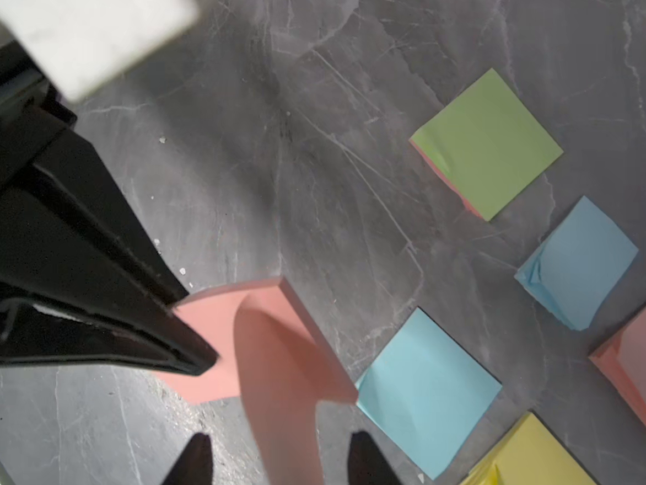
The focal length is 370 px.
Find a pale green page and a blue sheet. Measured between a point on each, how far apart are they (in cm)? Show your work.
Pale green page: pixel (486, 144), depth ≈ 26.0 cm
Blue sheet: pixel (427, 392), depth ≈ 25.7 cm
Difference in the image plane ≈ 16.6 cm
Depth difference = 26.0 − 25.7 = 0.3 cm
Total distance = √(difference in the image plane² + depth difference²) = √(16.6² + 0.3²) = 16.6 cm
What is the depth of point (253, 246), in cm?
26.9
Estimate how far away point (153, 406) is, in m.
0.265
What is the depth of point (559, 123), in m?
0.265
